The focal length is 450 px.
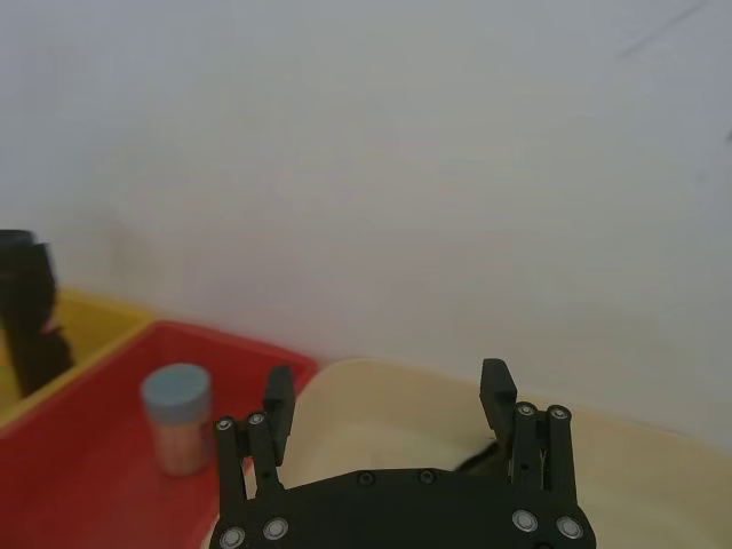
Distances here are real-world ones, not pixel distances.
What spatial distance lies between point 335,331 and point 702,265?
0.293 metres

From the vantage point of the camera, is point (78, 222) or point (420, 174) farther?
point (78, 222)

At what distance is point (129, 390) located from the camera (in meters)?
0.420

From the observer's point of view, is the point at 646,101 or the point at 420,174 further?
the point at 420,174

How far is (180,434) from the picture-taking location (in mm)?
348

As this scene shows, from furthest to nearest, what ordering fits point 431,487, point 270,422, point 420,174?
point 420,174 → point 270,422 → point 431,487

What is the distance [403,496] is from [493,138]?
264 millimetres

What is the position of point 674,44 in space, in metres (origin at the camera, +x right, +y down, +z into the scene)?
(0.175, -0.132, 0.255)

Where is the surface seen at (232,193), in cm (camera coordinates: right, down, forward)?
(-12.1, -7.2, 40.1)

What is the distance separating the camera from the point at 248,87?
353mm

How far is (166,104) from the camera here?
383mm

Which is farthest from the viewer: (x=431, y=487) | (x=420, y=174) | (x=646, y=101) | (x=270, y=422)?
(x=420, y=174)

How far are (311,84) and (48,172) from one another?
0.313m

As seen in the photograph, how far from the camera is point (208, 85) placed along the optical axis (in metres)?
0.363

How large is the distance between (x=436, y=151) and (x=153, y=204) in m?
0.281

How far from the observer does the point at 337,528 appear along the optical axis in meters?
0.097

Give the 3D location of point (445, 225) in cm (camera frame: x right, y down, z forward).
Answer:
(6.0, -3.8, 34.7)

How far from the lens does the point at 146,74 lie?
37.6cm

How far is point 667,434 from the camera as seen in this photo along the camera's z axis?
0.342 metres

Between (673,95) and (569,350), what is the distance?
0.191 m

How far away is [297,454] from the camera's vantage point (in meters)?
0.393

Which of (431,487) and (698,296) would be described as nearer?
(431,487)

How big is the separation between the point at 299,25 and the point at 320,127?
0.072 m
